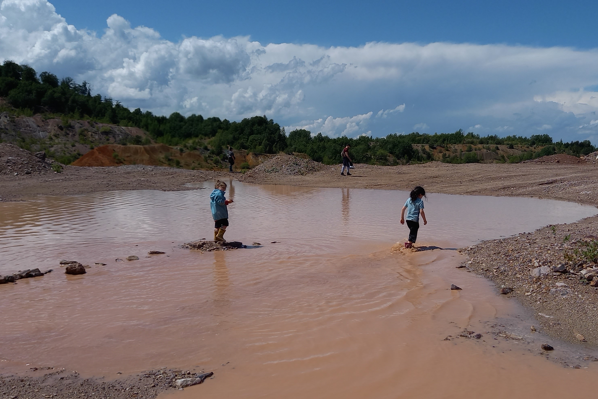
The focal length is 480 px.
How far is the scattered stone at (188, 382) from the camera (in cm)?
444.1
